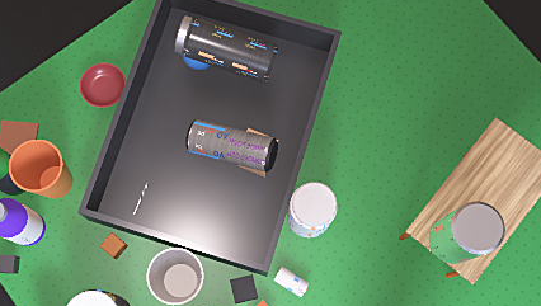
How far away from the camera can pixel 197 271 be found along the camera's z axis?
3.549 feet

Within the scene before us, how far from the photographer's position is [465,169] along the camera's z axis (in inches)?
40.30

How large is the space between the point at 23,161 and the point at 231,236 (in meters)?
0.342

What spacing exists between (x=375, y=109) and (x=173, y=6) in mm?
385

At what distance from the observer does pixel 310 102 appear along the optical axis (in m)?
1.191

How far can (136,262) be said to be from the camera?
1.119m

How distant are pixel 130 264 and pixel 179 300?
4.50 inches

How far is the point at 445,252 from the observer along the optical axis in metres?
0.940

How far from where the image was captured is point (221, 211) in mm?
1140

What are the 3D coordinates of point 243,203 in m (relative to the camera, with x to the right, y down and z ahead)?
(-0.044, 0.082, 1.145)

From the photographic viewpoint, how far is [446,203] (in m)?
1.010

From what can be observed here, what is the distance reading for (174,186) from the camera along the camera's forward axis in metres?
1.149

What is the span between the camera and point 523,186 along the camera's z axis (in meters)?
1.020

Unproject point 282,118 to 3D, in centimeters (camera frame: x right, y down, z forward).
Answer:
(2.0, -5.6, 118.3)

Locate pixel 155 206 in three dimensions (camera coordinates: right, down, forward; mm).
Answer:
(-185, 86, 1140)
